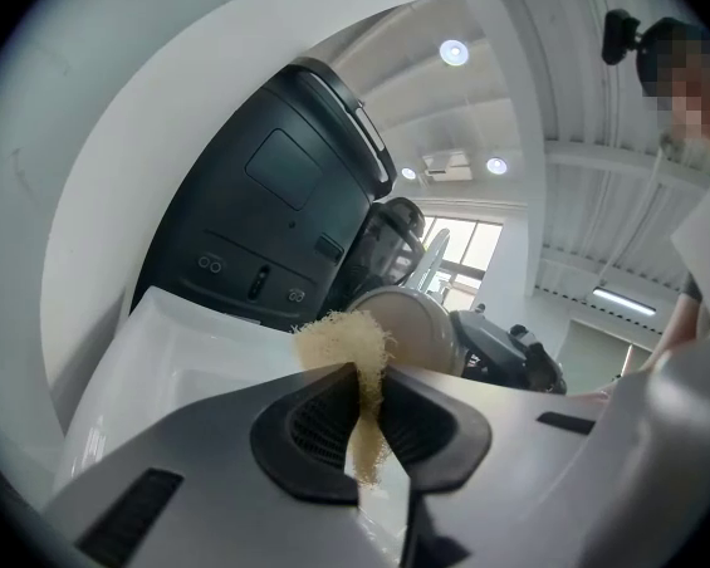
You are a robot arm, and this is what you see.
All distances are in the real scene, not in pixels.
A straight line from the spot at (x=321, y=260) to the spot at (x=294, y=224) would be 0.136 metres long.
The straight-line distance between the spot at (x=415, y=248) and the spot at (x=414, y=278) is 0.728 metres.
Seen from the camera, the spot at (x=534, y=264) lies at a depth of 2.348 metres.
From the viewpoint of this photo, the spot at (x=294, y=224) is 0.423 metres away.
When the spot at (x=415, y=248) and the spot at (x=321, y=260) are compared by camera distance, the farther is the spot at (x=415, y=248).
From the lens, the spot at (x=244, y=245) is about 0.362 metres away.
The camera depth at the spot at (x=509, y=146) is 2.756 metres.
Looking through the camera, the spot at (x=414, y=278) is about 0.252 metres away.
